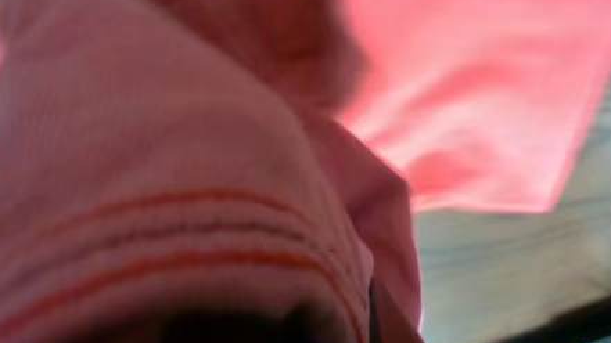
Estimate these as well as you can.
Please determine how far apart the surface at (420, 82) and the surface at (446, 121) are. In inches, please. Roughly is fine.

I get 1 inch.

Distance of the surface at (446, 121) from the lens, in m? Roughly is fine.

Roughly 0.23 metres from the viewpoint.

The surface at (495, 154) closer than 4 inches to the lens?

no

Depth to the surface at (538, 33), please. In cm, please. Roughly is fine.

Its depth is about 21 centimetres.

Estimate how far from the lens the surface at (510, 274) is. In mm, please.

Looks like 362 millimetres.

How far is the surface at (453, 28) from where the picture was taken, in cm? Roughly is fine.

20 centimetres.

